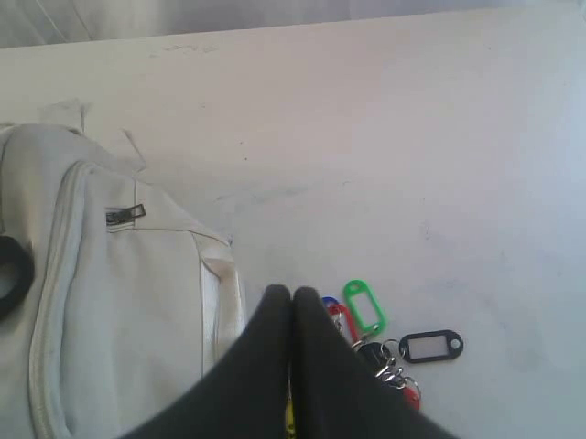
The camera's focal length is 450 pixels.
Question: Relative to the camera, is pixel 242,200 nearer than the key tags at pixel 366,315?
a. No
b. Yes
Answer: a

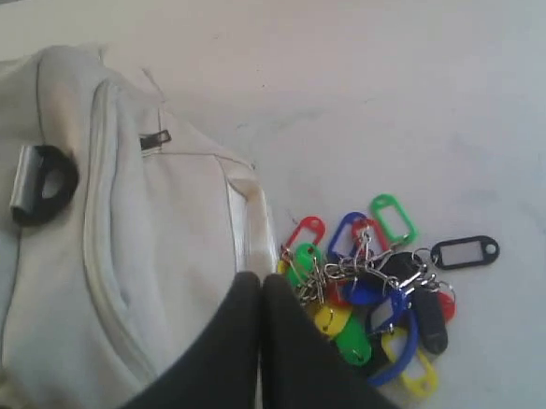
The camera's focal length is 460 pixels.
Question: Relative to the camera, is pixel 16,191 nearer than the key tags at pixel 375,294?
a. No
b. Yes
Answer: b

